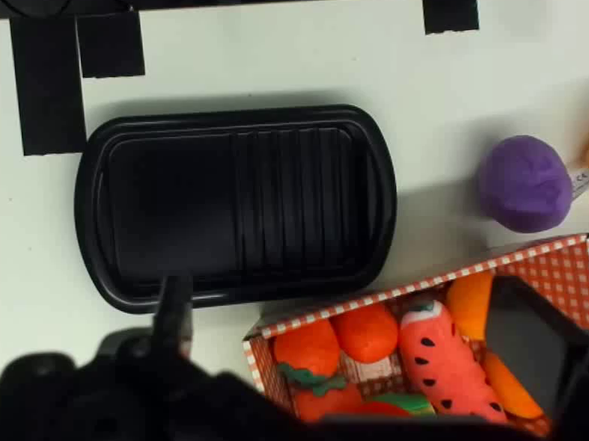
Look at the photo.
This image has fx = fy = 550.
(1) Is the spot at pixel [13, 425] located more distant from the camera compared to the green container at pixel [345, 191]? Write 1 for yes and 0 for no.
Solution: No green container in this image.
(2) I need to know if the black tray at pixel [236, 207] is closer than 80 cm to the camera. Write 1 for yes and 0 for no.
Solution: 1
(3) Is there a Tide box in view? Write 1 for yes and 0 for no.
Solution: 0
